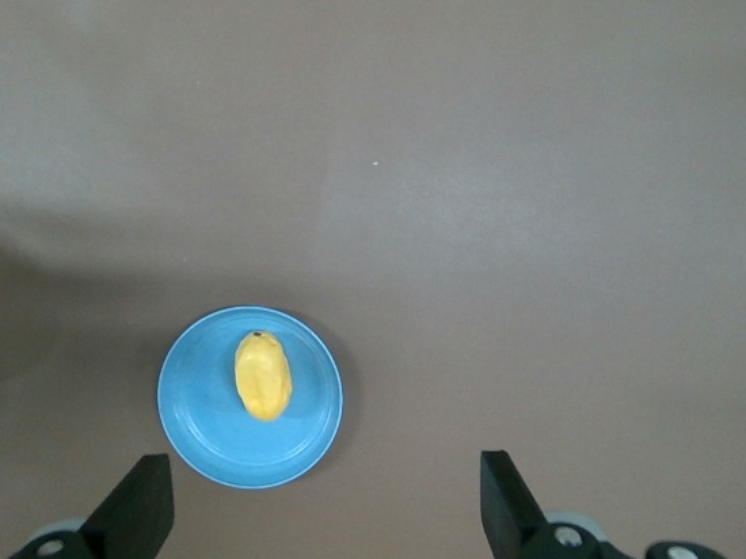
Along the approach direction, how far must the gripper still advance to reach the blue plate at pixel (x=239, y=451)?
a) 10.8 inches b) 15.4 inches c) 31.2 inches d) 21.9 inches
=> b
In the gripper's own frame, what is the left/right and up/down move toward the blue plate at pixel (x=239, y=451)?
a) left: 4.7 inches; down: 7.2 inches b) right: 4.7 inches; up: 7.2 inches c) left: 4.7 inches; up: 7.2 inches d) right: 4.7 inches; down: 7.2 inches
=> a
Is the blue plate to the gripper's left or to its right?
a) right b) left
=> b
